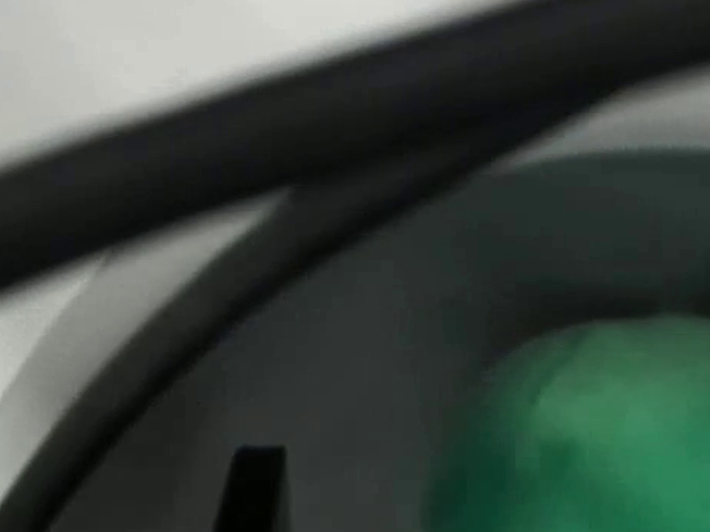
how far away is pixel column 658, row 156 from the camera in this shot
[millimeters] 118
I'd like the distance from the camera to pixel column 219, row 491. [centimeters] 13.3
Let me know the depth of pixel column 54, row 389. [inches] 4.7
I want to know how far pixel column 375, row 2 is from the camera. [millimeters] 114
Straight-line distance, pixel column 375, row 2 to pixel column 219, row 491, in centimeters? 5.9
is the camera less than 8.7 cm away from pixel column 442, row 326 Nope.
